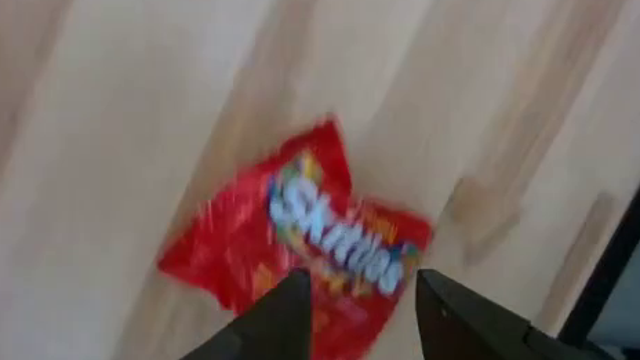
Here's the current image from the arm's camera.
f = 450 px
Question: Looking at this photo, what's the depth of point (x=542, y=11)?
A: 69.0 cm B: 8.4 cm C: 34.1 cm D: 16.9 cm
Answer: D: 16.9 cm

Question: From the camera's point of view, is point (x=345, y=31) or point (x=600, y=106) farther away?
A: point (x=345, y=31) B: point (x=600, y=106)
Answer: B: point (x=600, y=106)

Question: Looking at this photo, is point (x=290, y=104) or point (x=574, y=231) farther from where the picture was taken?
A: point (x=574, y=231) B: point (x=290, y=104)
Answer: A: point (x=574, y=231)

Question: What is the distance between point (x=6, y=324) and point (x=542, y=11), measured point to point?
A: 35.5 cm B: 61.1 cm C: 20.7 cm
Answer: C: 20.7 cm

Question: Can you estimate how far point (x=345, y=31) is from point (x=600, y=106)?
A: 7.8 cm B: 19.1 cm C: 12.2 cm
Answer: C: 12.2 cm

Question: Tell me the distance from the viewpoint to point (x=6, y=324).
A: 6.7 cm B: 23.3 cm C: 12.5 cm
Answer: C: 12.5 cm

